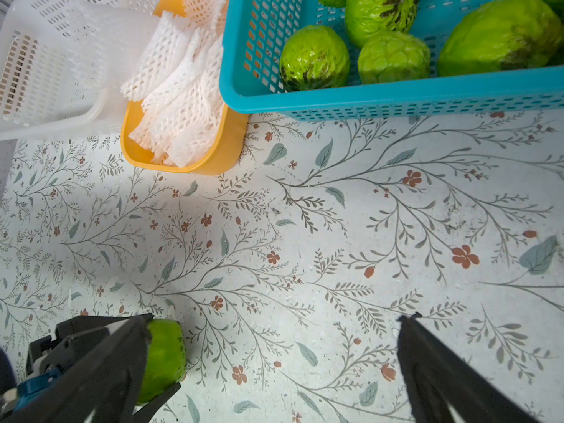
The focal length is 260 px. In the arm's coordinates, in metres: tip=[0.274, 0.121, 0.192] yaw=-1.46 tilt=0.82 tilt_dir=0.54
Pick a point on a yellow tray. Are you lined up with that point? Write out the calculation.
Yellow tray: at (221, 158)
Going straight down, the gripper lands at: (350, 289)
Offset right in the picture ≈ -0.129 m
Offset up in the picture ≈ 0.132 m
Picture right, in the arm's axes = (cos(yaw), sin(yaw)) = (cos(-1.46), sin(-1.46)) = (0.111, -0.994)
Picture up, in the arm's axes = (-sin(yaw), cos(yaw)) = (0.994, 0.111)
Move = offset right * picture right + offset up * picture up = -0.129 * (0.111, -0.994) + 0.132 * (0.994, 0.111) = (0.117, 0.143) m
Target = tip + move = (0.274, 0.121) + (0.117, 0.143) = (0.391, 0.264) m
Length of the move = sqrt(0.117^2 + 0.143^2) = 0.185 m
Lined up (within 0.02 m)? 0.185 >= 0.02, so no
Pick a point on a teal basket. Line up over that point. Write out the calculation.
Teal basket: at (274, 4)
Going straight down, the gripper lands at: (350, 289)
Offset right in the picture ≈ -0.052 m
Offset up in the picture ≈ 0.282 m
Picture right, in the arm's axes = (cos(yaw), sin(yaw)) = (cos(-1.46), sin(-1.46)) = (0.111, -0.994)
Picture up, in the arm's axes = (-sin(yaw), cos(yaw)) = (0.994, 0.111)
Move = offset right * picture right + offset up * picture up = -0.052 * (0.111, -0.994) + 0.282 * (0.994, 0.111) = (0.275, 0.083) m
Target = tip + move = (0.274, 0.121) + (0.275, 0.083) = (0.549, 0.204) m
Length of the move = sqrt(0.275^2 + 0.083^2) = 0.287 m
Lined up already (within 0.02 m)? 0.287 >= 0.02, so no
